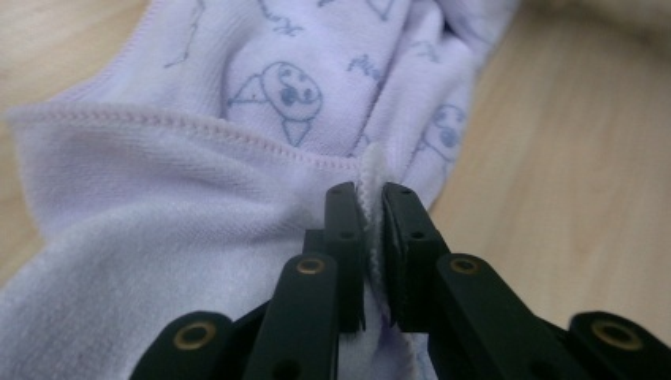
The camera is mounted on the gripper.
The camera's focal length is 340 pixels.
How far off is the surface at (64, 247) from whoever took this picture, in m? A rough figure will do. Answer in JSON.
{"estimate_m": 0.08}
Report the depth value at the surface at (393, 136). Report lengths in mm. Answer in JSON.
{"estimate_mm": 120}
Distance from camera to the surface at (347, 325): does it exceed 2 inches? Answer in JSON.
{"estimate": true}
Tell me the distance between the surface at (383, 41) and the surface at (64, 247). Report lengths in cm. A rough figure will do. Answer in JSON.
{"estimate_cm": 13}
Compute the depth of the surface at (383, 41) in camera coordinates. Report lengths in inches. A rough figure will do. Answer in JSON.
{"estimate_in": 6}
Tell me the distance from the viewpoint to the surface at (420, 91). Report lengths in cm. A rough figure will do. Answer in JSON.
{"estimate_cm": 14}
